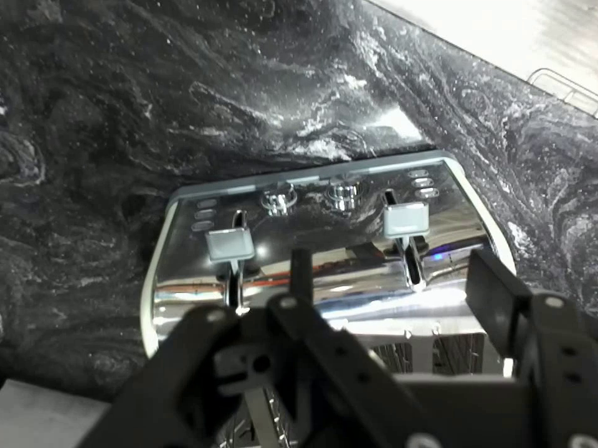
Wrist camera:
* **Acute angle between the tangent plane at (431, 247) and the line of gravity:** 17 degrees
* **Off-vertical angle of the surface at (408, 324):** 57 degrees
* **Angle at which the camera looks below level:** 58 degrees
